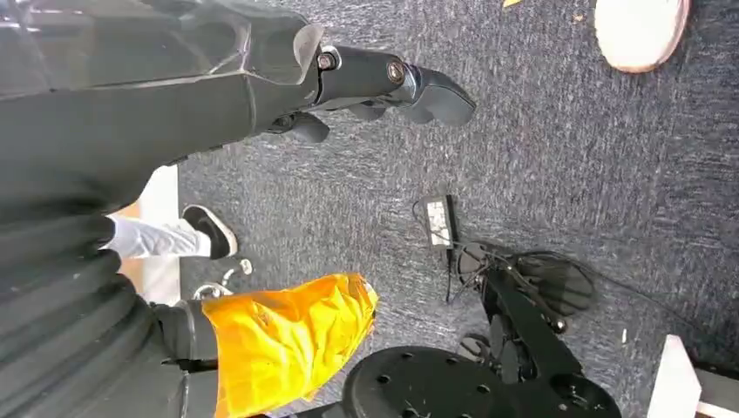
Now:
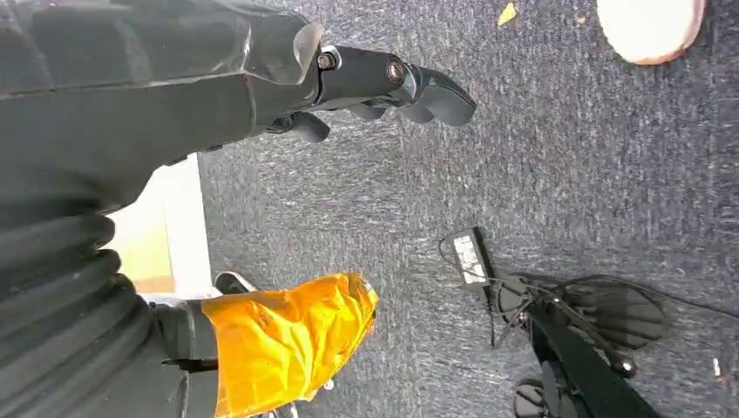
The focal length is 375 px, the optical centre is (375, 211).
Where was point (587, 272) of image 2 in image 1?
[539, 247]
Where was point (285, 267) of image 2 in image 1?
[258, 209]
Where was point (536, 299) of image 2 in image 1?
[492, 265]
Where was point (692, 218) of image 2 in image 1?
[633, 212]
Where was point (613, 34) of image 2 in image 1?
[603, 38]
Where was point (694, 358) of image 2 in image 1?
[609, 327]
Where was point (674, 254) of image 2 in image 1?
[612, 241]
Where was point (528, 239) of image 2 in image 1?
[494, 212]
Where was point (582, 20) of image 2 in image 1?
[579, 18]
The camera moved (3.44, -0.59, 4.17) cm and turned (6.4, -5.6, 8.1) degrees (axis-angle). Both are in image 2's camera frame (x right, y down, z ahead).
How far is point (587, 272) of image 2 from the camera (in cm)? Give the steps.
Same point in image 1: (539, 247)
Lens distortion: small
Corrected for the turn = (539, 247) rotated by (-6.4, 5.6, -8.1) degrees = (594, 265)
Shift in x = 594 - 587 = 7 px, too small to triangulate
Depth ≈ 59.2 cm
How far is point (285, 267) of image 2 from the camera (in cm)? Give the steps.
Same point in image 1: (258, 209)
Lens distortion: small
Corrected for the turn = (258, 209) rotated by (-6.4, 5.6, -8.1) degrees = (300, 264)
Shift in x = 300 - 285 = 15 px
Pixels from centre = 300 - 375 = -75 px
Depth = (focal length × move right - pixels from centre × move ahead) / shift = (375 × 3.44 - (-75) × 4.17) / 15 = (1290 - (-312.75)) / 15 = 1602.75 / 15 = 106.8 cm
